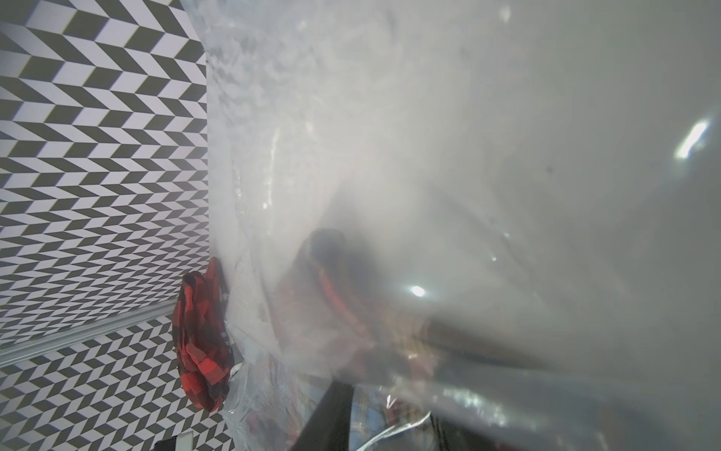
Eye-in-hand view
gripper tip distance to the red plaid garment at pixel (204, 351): 41.4 centimeters
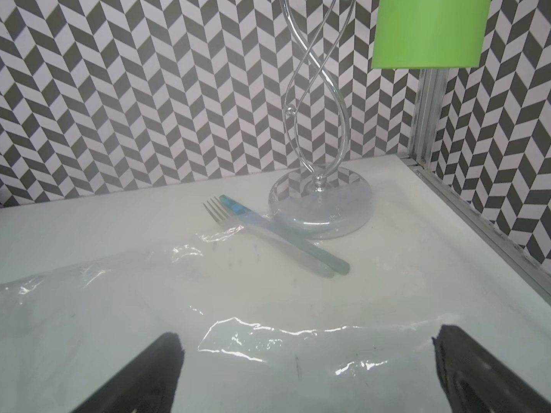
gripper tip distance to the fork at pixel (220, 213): 29.5 centimeters
